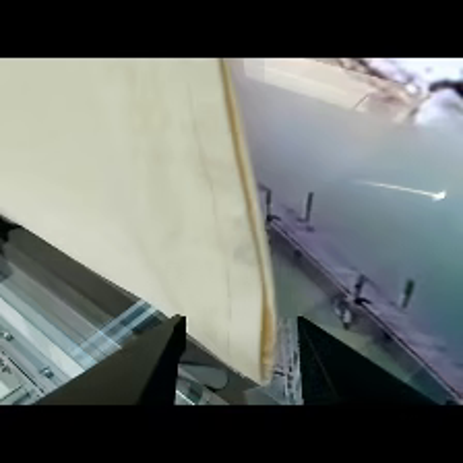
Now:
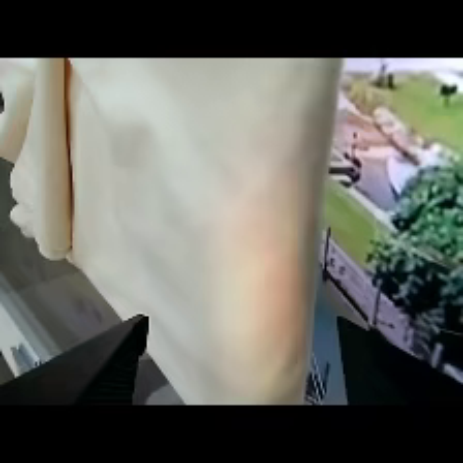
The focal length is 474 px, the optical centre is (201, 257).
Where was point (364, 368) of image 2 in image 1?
on the gripper
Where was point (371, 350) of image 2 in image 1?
on the gripper
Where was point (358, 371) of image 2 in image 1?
on the gripper
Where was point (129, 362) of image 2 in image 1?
on the gripper
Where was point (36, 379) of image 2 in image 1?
on the gripper
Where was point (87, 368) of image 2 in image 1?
on the gripper
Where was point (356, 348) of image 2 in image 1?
on the gripper
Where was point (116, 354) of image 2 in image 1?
on the gripper
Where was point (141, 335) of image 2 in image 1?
on the gripper
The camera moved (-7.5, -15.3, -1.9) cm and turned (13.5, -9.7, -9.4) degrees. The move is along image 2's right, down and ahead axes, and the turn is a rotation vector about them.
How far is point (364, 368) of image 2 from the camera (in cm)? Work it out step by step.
In image 1: it moves with the camera, so can't triangulate
Depth by eye ≈ 13.7 cm
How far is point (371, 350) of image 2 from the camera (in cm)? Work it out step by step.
In image 1: it moves with the camera, so can't triangulate
Depth by eye ≈ 13.5 cm
